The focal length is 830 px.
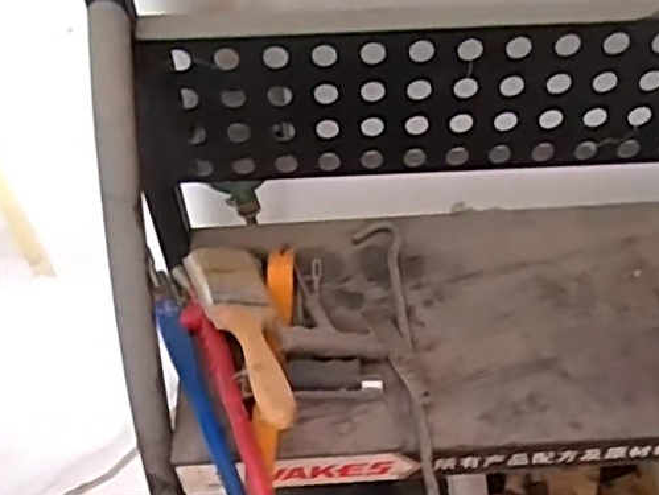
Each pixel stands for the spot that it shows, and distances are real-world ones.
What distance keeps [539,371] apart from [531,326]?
0.04 metres

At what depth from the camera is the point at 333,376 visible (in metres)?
0.56

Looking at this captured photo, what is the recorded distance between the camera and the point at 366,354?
1.927 feet

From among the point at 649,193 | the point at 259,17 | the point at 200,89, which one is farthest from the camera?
the point at 649,193

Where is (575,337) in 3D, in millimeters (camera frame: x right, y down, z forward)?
(181, 66, 606)

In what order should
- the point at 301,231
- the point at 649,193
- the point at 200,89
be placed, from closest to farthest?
the point at 200,89
the point at 301,231
the point at 649,193

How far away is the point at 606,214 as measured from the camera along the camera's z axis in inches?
26.48

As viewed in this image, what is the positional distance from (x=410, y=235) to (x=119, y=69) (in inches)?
10.92

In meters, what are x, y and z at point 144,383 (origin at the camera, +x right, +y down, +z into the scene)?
(-0.122, 0.090, 0.547)

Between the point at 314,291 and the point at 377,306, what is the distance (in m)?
0.05

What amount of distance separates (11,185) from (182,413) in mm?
303

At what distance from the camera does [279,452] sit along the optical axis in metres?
0.56

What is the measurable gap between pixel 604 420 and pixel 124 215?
0.35 m

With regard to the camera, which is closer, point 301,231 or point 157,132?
point 157,132

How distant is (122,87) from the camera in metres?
0.50

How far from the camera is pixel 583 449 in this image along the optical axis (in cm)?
57.1

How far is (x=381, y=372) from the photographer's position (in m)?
0.59

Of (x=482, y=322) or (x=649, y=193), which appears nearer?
(x=482, y=322)

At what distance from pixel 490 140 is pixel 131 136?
0.26 meters

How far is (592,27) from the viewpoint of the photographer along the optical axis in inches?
20.74

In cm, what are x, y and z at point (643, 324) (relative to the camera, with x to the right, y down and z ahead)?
(23.5, 5.7, 61.5)

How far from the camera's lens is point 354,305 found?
2.091 ft

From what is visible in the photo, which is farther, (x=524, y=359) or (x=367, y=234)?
(x=367, y=234)
